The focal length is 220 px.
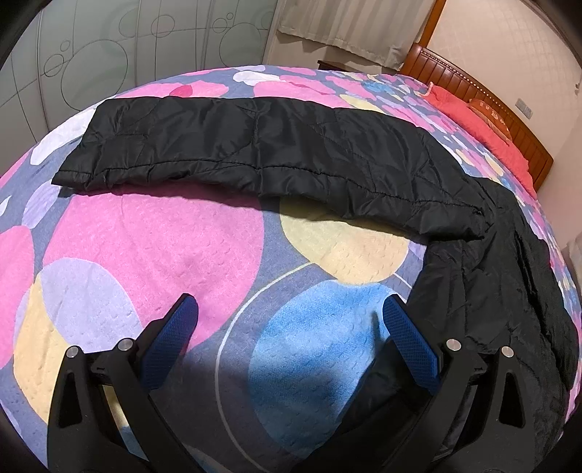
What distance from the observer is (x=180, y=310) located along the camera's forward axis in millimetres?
85

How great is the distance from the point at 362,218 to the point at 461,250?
3.89 inches

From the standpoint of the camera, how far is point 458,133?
0.67m

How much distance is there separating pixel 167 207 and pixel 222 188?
4.1 cm

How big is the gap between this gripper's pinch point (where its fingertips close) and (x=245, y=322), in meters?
0.04

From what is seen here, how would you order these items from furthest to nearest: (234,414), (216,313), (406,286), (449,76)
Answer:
(449,76)
(406,286)
(216,313)
(234,414)

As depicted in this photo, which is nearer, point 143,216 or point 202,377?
point 202,377

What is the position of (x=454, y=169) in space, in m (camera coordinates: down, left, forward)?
(-0.076, -0.187, 0.196)

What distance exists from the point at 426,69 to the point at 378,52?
0.41m

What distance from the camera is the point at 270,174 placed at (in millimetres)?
148

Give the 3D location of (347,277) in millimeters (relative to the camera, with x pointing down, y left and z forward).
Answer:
(25, -35, 131)

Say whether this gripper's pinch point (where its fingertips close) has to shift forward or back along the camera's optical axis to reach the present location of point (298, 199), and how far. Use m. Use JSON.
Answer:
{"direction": "forward", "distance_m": 0.029}

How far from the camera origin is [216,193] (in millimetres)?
146

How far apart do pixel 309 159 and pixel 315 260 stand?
78 millimetres

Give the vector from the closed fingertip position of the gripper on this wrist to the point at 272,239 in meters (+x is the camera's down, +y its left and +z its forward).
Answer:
(-0.033, 0.010, 0.004)

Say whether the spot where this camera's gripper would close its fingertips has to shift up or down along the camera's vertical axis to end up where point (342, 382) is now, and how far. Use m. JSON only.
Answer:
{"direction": "down", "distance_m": 0.039}

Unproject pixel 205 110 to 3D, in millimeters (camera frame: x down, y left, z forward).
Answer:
(-120, 81, 179)

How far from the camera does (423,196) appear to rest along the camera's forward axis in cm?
17.4

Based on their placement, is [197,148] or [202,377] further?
[197,148]

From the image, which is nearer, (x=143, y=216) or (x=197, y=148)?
(x=143, y=216)

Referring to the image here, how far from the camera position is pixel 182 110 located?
171 millimetres

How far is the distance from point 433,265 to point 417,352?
96mm

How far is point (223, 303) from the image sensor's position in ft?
0.34

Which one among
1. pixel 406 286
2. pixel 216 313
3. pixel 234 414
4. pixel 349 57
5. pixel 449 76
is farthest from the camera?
pixel 349 57

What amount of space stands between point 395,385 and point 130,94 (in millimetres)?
417

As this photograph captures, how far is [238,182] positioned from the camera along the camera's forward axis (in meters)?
0.14

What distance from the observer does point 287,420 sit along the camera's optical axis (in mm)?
77
